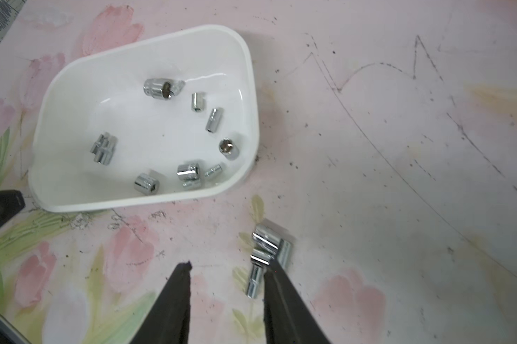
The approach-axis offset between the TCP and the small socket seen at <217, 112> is 0.20 m.
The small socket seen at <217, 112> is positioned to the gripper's left.
